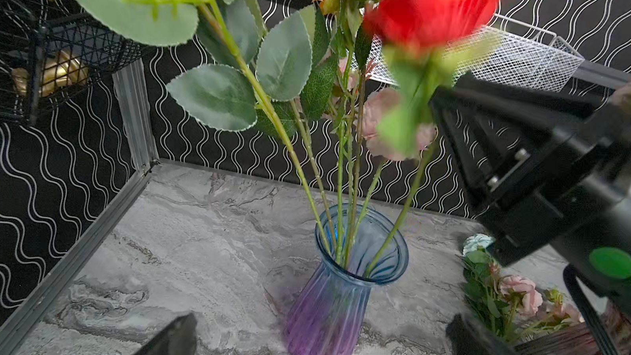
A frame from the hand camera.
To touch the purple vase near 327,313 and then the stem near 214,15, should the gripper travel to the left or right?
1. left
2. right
1
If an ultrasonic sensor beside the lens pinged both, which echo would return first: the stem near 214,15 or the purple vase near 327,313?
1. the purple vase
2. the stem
2
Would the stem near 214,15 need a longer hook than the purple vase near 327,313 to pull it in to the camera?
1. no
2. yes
1
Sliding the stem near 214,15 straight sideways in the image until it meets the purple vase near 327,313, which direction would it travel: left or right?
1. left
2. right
2
